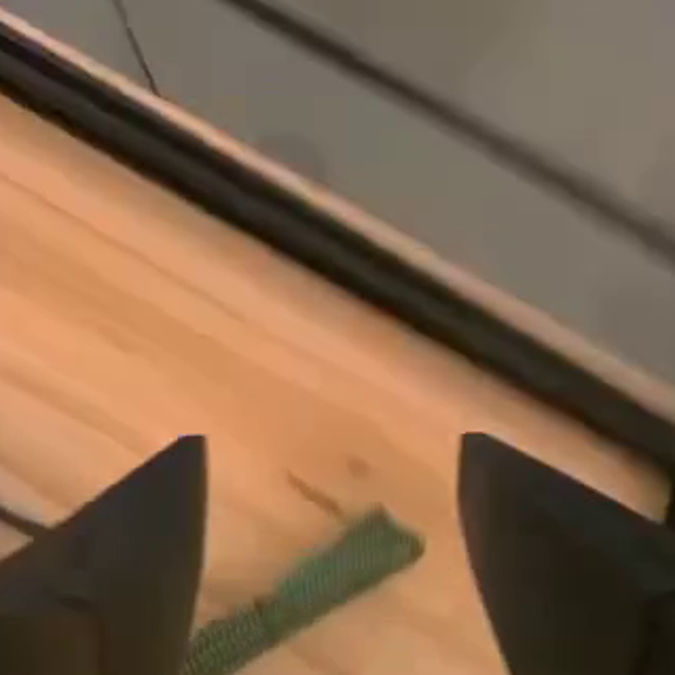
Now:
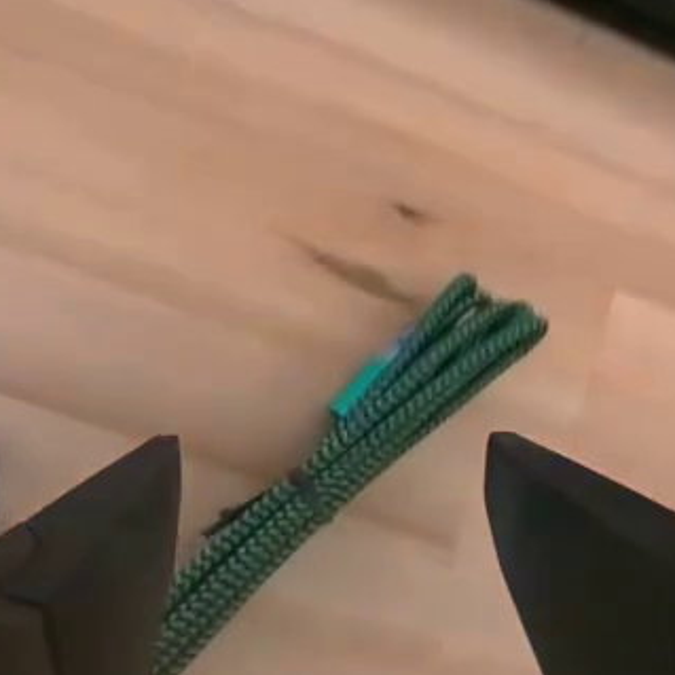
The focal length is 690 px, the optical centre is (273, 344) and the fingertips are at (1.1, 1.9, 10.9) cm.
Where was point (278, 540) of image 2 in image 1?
[241, 644]
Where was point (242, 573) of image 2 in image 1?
[215, 661]
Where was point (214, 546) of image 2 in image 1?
[202, 642]
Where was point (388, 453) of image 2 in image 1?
[315, 606]
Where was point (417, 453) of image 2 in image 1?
[336, 616]
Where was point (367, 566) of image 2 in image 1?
out of view
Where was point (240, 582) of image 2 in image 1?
[213, 667]
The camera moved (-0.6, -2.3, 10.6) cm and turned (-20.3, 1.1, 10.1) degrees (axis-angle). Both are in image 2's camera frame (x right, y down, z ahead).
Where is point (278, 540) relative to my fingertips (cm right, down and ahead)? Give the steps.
Same point in image 1: (241, 644)
Lens distortion: small
With the camera's turn undone = (241, 644) rotated by (20.3, -1.1, -10.1) degrees = (259, 386)
Shift in y = 386 - 540 = -154 px
Pixels from centre = 386 - 344 = 42 px
Depth = (focal length · move down - pixels from centre · move ahead) / shift = (690 · (-2.3) - 42 · 10.6) / (-154) = (-1587 - 445.2) / (-154) = -2032.2 / (-154) = 13.2 cm
Right of the camera = (x - centre x) · depth / focal length = (278 - 273) · 13.2 / 690 = 0.1 cm
Down from the camera = (y - centre y) · depth / focal length = (540 - 344) · 13.2 / 690 = 3.7 cm
Offset = (right, down, depth) - fingertips = (0.1, 3.7, 13.2) - (1.1, 1.9, 10.9) = (-1.0, 1.8, 2.3) cm
Between the fingers? no
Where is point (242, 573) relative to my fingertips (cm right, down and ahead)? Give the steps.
Same point in image 1: (215, 661)
Lens distortion: small
With the camera's turn undone = (215, 661) rotated by (20.3, -1.1, -10.1) degrees = (238, 404)
Shift in y = 404 - 573 = -169 px
Pixels from centre = 404 - 344 = 60 px
Depth = (focal length · move down - pixels from centre · move ahead) / shift = (690 · (-2.3) - 60 · 10.6) / (-169) = (-1587 - 636) / (-169) = -2223 / (-169) = 13.2 cm
Right of the camera = (x - centre x) · depth / focal length = (242 - 273) · 13.2 / 690 = -0.6 cm
Down from the camera = (y - centre y) · depth / focal length = (573 - 344) · 13.2 / 690 = 4.4 cm
Offset = (right, down, depth) - fingertips = (-0.6, 4.4, 13.2) - (1.1, 1.9, 10.9) = (-1.7, 2.5, 2.3) cm
Between the fingers? no
